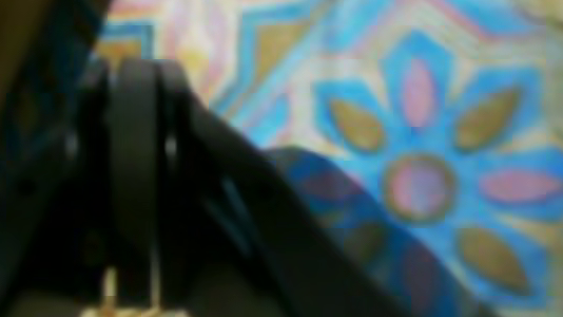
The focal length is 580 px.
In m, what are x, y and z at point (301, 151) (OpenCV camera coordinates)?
(0.004, -0.002, 0.170)

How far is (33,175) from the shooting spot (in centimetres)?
8.1

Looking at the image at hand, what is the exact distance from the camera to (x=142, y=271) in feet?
0.310

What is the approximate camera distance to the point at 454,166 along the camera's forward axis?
16.1 centimetres

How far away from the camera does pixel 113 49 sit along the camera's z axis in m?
0.187

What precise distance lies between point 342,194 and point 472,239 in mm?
32

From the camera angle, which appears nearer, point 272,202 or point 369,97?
point 272,202

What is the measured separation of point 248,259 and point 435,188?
0.096 metres

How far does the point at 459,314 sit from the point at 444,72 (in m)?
0.061

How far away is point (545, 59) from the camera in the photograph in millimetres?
160

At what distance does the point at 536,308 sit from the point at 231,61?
0.100 m

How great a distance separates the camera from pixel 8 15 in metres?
0.151

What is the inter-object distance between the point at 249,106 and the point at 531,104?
2.79 inches

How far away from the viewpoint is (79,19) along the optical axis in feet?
0.628

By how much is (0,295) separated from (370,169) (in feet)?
0.388

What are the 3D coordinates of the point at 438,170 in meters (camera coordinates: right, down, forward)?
(0.038, 0.003, 0.162)

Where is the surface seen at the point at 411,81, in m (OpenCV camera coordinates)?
(0.033, -0.021, 0.166)

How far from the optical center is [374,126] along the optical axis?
0.547ft

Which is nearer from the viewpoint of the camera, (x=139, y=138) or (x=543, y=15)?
(x=139, y=138)

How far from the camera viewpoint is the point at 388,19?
0.556 feet
